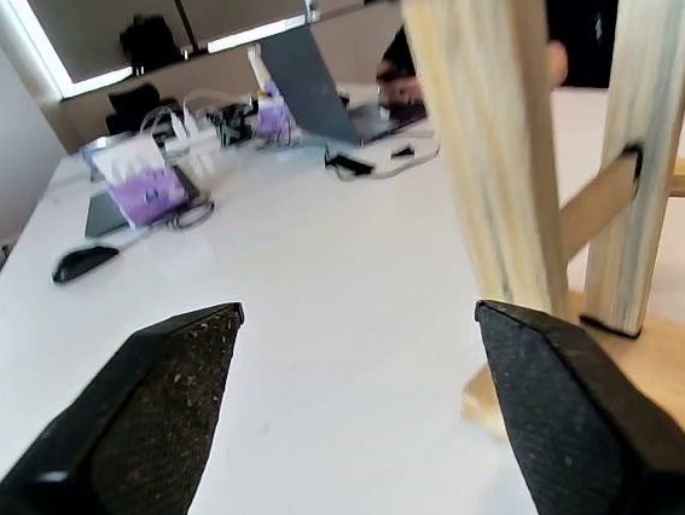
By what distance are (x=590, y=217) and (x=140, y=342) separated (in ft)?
0.662

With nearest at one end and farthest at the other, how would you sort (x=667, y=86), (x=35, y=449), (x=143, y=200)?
(x=35, y=449), (x=667, y=86), (x=143, y=200)

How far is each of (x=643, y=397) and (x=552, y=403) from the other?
13 mm

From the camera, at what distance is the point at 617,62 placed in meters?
0.180

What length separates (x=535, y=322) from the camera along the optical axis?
0.072 meters

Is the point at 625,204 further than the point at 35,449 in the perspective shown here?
Yes

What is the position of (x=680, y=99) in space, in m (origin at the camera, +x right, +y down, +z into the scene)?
(0.156, -0.072, 0.170)

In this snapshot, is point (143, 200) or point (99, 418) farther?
point (143, 200)

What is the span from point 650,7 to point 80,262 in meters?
0.738

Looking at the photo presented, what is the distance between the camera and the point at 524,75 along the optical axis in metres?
0.122

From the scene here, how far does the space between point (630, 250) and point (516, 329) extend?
0.202m

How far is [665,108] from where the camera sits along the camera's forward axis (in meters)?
0.175

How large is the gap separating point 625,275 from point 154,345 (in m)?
0.269

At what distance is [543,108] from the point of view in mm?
129

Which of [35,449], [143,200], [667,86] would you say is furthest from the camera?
[143,200]

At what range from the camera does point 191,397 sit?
7.1 cm

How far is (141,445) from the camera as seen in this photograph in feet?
0.183

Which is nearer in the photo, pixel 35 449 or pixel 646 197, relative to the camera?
pixel 35 449

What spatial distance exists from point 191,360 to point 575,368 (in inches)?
2.77

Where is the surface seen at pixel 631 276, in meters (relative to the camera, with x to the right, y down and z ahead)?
(0.181, 0.012, 0.227)

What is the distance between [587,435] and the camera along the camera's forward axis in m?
0.054

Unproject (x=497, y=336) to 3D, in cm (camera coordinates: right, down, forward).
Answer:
(3.7, 1.9, 8.5)

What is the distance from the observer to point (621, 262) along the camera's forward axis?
0.228m
